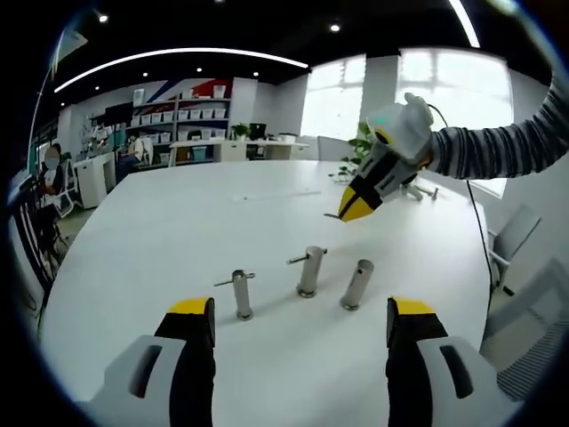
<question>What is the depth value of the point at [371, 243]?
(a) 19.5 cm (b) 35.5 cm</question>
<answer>b</answer>
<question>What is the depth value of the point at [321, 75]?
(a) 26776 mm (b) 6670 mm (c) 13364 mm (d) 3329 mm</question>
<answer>d</answer>
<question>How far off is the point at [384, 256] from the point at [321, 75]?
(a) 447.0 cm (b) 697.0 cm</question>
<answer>a</answer>
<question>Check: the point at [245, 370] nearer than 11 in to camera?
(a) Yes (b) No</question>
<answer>a</answer>
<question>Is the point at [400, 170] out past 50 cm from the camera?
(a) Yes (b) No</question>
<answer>b</answer>
